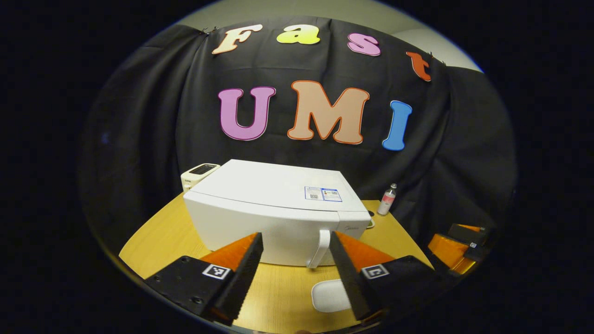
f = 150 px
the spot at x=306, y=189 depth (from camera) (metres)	0.340
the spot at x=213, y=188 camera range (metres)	0.288
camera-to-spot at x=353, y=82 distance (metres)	0.550
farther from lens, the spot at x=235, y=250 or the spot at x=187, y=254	spot at x=187, y=254
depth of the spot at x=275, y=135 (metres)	0.666
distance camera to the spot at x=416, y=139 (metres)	0.559
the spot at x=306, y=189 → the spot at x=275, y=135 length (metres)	0.419
